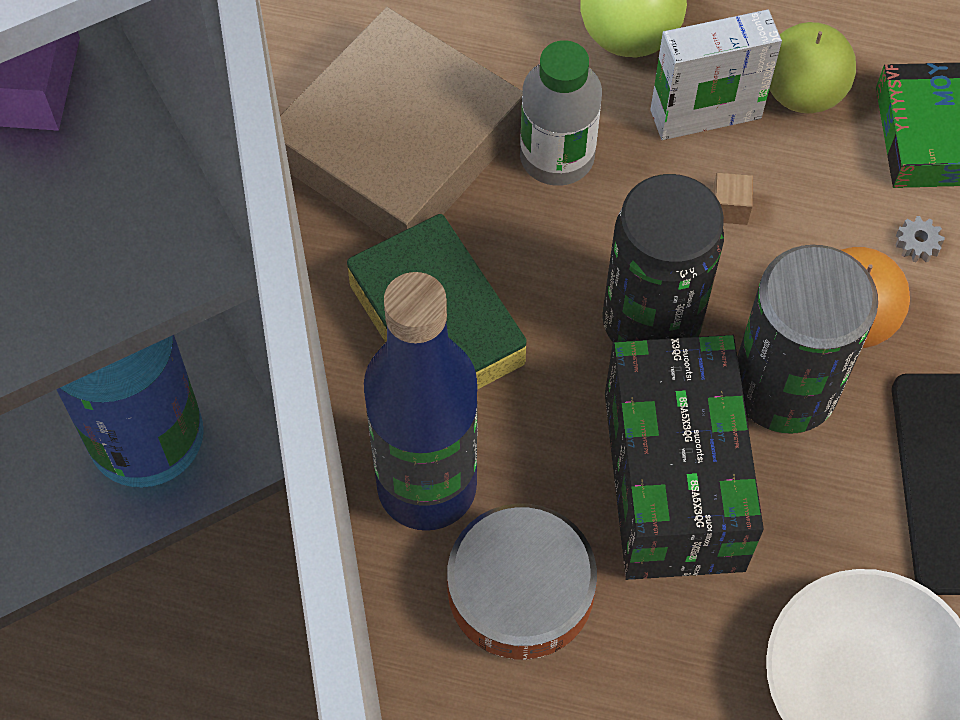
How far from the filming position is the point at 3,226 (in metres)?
0.820

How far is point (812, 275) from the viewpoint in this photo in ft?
3.122

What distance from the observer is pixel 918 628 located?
0.974 metres

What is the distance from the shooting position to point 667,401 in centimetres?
97.3

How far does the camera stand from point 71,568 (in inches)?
38.82

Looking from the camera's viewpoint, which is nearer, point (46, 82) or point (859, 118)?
point (46, 82)

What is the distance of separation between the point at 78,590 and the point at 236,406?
0.142 meters

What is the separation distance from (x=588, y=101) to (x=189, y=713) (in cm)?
43.7

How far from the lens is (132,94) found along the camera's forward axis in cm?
85.5

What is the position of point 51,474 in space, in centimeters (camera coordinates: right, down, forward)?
(-25.4, 6.8, 101.2)

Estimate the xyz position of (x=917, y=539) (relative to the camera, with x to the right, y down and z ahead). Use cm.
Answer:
(25.7, 10.5, 100.3)

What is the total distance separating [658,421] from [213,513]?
0.265m

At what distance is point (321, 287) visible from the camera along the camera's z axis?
1.087 meters

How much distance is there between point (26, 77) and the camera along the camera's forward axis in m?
0.819

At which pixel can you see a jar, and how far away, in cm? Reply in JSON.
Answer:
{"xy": [663, 260], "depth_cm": 95.2}

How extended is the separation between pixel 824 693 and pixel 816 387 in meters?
0.173

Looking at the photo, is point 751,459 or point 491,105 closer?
point 751,459

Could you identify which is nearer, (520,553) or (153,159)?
(153,159)
